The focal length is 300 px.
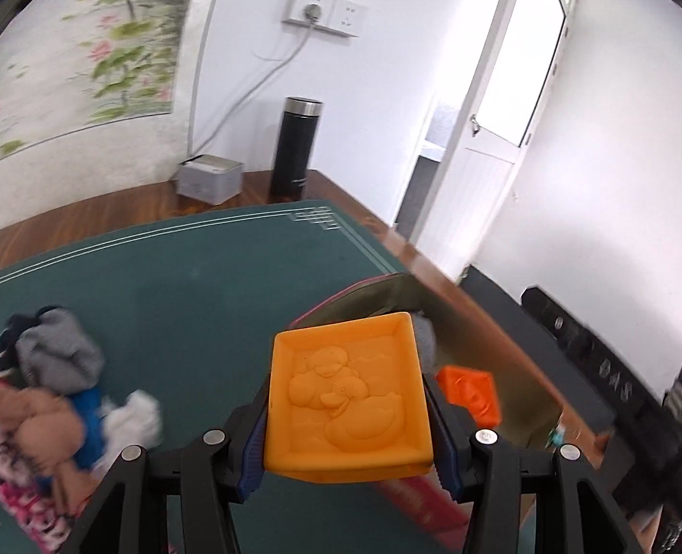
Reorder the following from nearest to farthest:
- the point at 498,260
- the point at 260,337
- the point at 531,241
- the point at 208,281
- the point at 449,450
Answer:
the point at 449,450 < the point at 260,337 < the point at 208,281 < the point at 531,241 < the point at 498,260

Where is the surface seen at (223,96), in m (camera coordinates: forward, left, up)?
(0.479, 0.234, 0.364)

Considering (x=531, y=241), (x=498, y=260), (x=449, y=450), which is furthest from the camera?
(x=498, y=260)

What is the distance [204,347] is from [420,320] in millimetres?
211

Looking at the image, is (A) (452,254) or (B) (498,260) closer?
(A) (452,254)

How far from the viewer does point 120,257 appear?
1.031ft

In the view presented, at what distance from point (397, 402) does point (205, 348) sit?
22.5cm

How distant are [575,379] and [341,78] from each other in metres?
1.762

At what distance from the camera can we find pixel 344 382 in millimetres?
92

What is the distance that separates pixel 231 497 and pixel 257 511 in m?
0.147

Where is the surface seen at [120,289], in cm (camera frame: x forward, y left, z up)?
(27.5, 25.8, -0.9)

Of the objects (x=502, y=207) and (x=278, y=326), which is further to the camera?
(x=502, y=207)

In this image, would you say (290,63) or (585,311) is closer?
(290,63)

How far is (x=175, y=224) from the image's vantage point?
0.396m

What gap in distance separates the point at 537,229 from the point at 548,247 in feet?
0.373

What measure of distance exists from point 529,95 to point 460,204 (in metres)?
0.709

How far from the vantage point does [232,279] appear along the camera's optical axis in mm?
335

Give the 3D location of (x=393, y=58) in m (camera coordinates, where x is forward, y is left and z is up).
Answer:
(0.601, -0.128, 0.566)

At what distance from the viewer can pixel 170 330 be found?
257 millimetres

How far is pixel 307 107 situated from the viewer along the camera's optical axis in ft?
1.483

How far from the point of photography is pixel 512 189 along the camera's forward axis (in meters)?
1.350

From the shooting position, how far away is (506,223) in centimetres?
143.0

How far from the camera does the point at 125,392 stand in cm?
19.2
